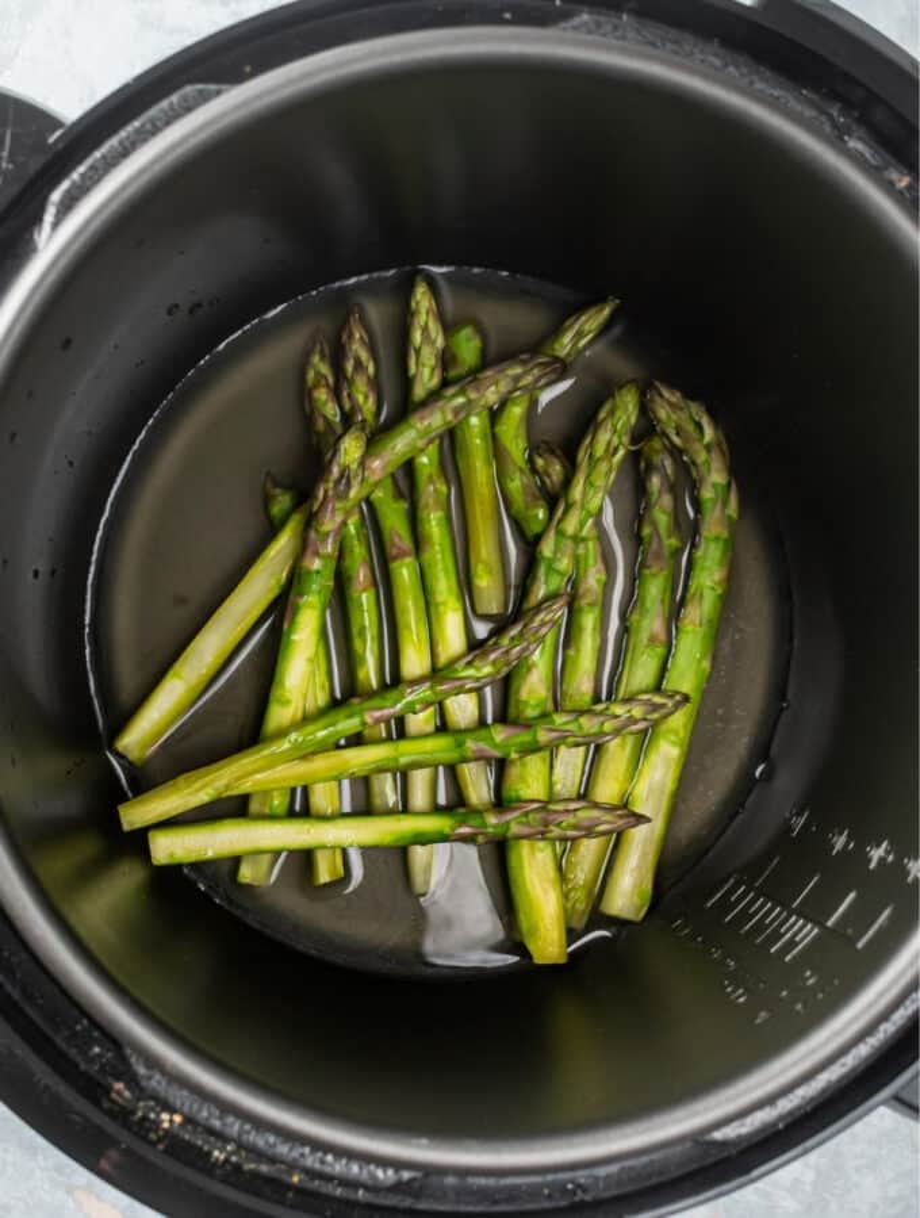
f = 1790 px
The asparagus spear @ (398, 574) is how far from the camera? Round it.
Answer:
around 53 centimeters
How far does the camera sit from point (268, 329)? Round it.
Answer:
around 56 centimeters
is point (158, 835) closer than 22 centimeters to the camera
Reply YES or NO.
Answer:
NO
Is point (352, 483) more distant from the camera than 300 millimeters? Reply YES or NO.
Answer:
YES
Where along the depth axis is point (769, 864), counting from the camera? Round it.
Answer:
around 53 centimeters
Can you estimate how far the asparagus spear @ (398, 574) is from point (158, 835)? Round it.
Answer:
around 10 centimeters
